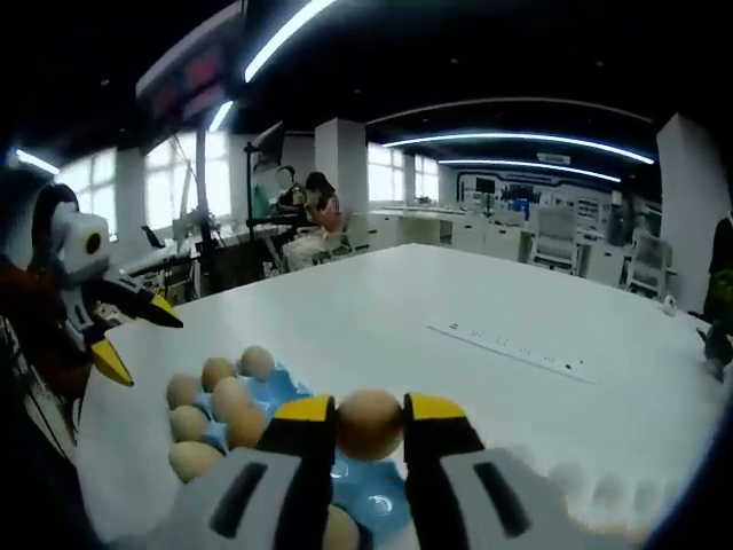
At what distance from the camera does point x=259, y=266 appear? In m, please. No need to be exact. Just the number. 2.07
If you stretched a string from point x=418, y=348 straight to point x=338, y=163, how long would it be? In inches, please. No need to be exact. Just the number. 166
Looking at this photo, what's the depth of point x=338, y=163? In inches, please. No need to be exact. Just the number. 152
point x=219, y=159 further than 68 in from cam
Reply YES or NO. YES
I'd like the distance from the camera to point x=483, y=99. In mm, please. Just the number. 2531
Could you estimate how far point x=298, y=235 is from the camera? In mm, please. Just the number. 2291
